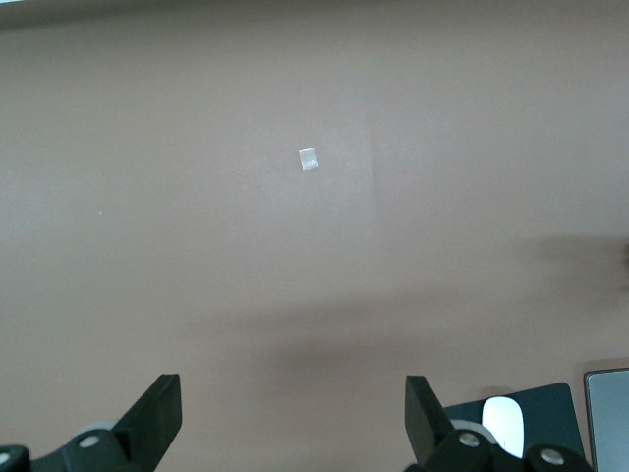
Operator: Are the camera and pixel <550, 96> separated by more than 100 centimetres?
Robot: No.
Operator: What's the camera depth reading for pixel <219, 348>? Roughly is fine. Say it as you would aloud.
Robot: Fifty-eight centimetres.
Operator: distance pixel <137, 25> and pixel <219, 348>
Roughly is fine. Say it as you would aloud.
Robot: Fifty centimetres.
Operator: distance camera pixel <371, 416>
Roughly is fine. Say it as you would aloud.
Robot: Fifty-seven centimetres.
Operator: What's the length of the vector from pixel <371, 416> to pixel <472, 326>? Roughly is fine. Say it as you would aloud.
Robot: Twenty centimetres.
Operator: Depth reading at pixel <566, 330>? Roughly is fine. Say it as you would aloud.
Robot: Fifty-five centimetres.
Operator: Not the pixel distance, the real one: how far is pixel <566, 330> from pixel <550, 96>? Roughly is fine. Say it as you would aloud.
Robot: Thirty-four centimetres.
